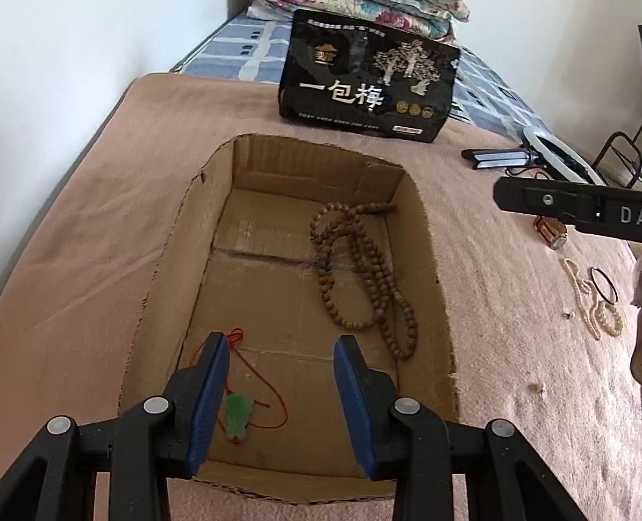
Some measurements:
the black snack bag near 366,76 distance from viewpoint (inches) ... 14.7
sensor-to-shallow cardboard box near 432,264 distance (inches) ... 8.9
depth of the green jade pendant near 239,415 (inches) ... 7.3
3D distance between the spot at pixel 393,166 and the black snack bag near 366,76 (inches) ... 6.8
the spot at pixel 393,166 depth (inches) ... 11.2
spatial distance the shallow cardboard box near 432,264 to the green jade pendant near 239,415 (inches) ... 6.4
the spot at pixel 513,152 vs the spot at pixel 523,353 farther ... spot at pixel 513,152
